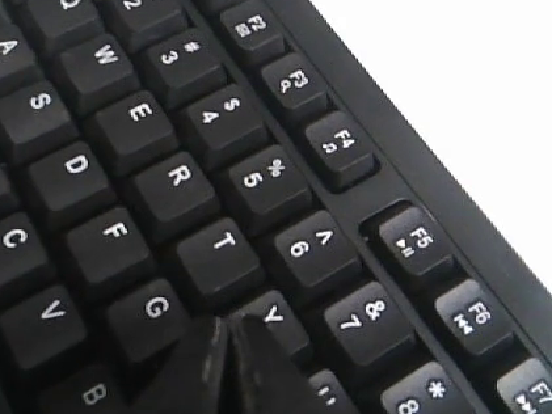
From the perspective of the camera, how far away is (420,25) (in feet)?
0.635

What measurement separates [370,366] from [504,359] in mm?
27

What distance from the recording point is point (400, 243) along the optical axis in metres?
0.141

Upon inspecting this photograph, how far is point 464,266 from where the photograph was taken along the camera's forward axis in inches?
5.61

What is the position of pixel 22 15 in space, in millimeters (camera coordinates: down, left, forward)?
(-48, 63, 159)

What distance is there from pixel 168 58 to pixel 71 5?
0.096 feet

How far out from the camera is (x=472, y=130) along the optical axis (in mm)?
180

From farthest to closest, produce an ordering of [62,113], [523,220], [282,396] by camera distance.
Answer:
[523,220], [62,113], [282,396]

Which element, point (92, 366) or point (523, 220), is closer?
point (92, 366)

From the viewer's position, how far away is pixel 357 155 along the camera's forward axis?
0.149 m

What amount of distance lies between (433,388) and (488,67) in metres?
0.100

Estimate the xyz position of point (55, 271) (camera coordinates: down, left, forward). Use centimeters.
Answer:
(1.4, 4.6, 13.3)

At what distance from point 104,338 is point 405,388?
0.198ft

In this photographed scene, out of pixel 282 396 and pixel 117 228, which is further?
pixel 117 228

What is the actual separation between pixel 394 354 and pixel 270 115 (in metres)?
0.061

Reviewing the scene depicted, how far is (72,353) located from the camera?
0.412 feet

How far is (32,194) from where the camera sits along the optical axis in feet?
0.456

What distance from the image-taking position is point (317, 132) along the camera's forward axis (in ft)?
0.492

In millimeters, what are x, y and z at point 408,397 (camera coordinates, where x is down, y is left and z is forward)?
(37, -25, 128)

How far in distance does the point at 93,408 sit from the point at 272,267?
46 millimetres

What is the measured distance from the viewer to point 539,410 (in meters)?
0.129

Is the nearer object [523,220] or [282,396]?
[282,396]

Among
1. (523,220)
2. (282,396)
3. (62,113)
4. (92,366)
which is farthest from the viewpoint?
(523,220)
